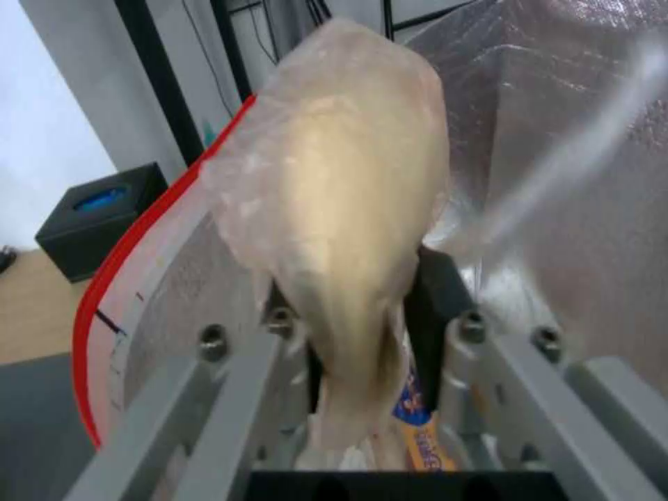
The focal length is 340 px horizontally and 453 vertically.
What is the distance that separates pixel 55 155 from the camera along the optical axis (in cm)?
67.3

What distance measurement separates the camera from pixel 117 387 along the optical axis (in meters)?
0.17

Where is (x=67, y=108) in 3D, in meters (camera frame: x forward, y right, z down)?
(0.624, -0.499, -0.196)

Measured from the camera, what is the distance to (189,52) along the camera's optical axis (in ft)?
3.37

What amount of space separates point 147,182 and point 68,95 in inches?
6.71

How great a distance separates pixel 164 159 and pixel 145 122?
82 mm

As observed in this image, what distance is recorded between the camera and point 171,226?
0.19 m

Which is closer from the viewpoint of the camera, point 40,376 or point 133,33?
point 40,376

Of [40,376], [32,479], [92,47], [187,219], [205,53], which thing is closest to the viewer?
[187,219]

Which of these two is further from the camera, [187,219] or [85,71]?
[85,71]

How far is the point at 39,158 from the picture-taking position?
67.5 centimetres

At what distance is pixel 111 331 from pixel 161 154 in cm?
78.6

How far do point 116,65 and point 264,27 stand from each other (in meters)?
1.08

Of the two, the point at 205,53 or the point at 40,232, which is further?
the point at 205,53

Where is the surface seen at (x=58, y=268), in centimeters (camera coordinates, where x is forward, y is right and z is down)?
(65.4, -54.1, 2.9)

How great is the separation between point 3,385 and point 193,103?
2.266ft

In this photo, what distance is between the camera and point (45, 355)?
1.898 feet

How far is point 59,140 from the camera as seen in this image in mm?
657

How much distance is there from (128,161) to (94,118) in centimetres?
9.4

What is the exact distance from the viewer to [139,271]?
18.3 centimetres

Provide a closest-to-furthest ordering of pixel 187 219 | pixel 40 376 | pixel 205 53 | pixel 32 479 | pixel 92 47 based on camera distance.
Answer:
1. pixel 187 219
2. pixel 32 479
3. pixel 40 376
4. pixel 92 47
5. pixel 205 53

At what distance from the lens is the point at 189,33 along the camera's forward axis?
1.03 m

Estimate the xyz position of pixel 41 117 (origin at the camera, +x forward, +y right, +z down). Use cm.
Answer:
(62.9, -55.3, -18.6)
